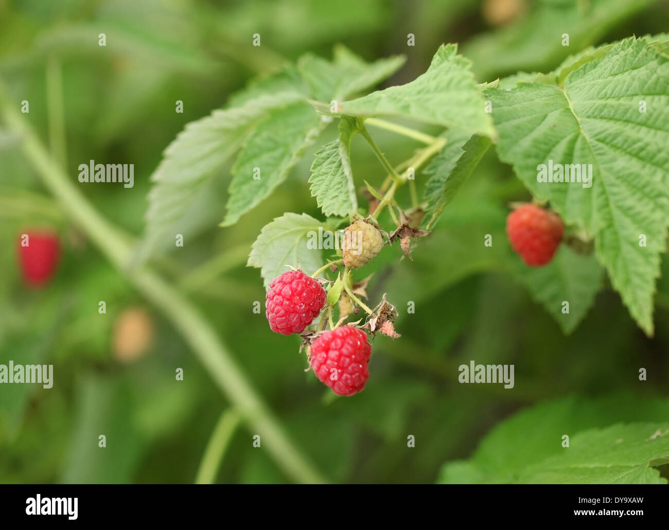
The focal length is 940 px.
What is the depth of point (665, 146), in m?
0.27
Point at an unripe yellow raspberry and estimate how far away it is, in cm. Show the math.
Location: (361, 244)
Opposite edges: (349, 267), (370, 224)
Span in pixels = √((370 − 349)² + (267 − 224)²) = 48 px
Actual span ≈ 1.4 cm
Distance = focal length × actual span ÷ span in pixels = 940 × 1.4 ÷ 48 = 27.4 cm
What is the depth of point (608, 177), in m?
0.27
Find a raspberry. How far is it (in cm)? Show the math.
Location: (341, 359)
Opposite edges: (338, 328), (347, 394)
Span in pixels = √((347 − 338)² + (394 − 328)²) = 67 px
Actual span ≈ 1.9 cm
Distance = focal length × actual span ÷ span in pixels = 940 × 1.9 ÷ 67 = 26.7 cm
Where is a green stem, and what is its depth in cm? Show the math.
Location: (405, 175)
Opposite edges: (374, 216), (441, 138)
Span in pixels = √((441 − 374)² + (216 − 138)²) = 103 px
Actual span ≈ 3.4 cm
Distance = focal length × actual span ÷ span in pixels = 940 × 3.4 ÷ 103 = 31.0 cm
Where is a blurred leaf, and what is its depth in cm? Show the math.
Location: (430, 96)
Opposite edges: (340, 104), (480, 95)
Span in pixels = √((480 − 340)² + (104 − 95)²) = 140 px
Actual span ≈ 3.8 cm
Distance = focal length × actual span ÷ span in pixels = 940 × 3.8 ÷ 140 = 25.5 cm
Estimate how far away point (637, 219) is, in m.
0.26
